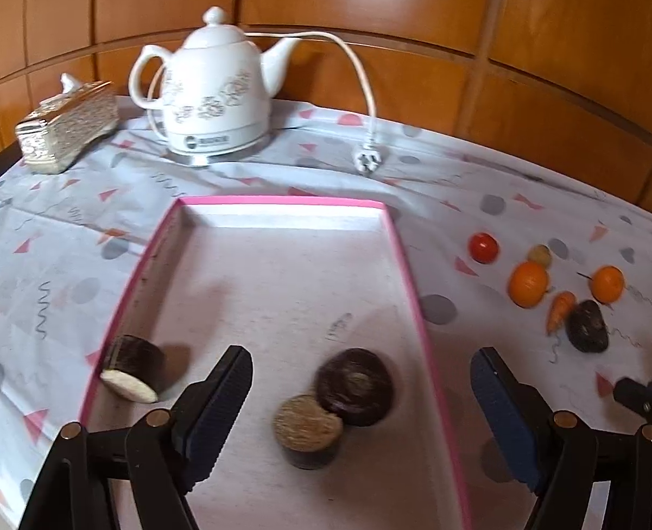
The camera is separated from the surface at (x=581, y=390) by 18.7 cm.
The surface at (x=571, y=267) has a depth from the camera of 30.0 cm.
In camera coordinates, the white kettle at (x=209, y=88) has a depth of 32.8 cm.
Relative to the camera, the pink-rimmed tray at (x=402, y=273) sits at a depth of 22.1 cm.
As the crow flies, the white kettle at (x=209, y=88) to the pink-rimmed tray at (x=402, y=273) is 30.0 cm.
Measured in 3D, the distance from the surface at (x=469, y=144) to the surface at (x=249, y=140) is 31.6 cm.
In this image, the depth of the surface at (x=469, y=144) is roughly 44.0 cm.
